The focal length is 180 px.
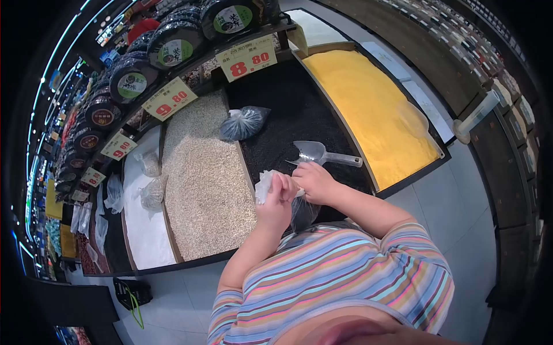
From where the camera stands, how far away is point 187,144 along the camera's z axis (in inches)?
25.34

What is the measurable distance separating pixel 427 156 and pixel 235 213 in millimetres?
771

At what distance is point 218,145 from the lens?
2.139ft

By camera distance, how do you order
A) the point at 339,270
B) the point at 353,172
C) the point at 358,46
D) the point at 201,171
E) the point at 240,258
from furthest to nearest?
the point at 358,46 > the point at 201,171 > the point at 353,172 > the point at 240,258 > the point at 339,270

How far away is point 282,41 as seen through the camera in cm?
65.1

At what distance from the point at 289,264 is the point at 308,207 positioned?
6.69 inches

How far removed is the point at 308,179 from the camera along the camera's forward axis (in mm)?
384

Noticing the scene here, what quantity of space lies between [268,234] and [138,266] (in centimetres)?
86.8

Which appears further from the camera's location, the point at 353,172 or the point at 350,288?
the point at 353,172

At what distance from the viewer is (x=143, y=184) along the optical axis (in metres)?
0.656

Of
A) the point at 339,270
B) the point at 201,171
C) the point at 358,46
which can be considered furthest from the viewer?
the point at 358,46

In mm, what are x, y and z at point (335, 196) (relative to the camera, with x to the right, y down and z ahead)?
(123, 38, 371)

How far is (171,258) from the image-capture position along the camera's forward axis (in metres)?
0.581

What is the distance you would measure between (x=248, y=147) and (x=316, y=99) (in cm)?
32.7

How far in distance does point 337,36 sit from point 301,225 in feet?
3.499

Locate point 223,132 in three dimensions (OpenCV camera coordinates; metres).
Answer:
(-0.204, -0.168, 0.612)

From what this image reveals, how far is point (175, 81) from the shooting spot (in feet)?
1.646

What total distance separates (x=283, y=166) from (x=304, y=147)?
0.105 meters

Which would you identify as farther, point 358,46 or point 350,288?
point 358,46

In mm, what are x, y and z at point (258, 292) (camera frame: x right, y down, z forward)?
(-33, 181, 239)

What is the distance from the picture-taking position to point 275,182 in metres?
0.285

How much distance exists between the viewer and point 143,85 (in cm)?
43.7
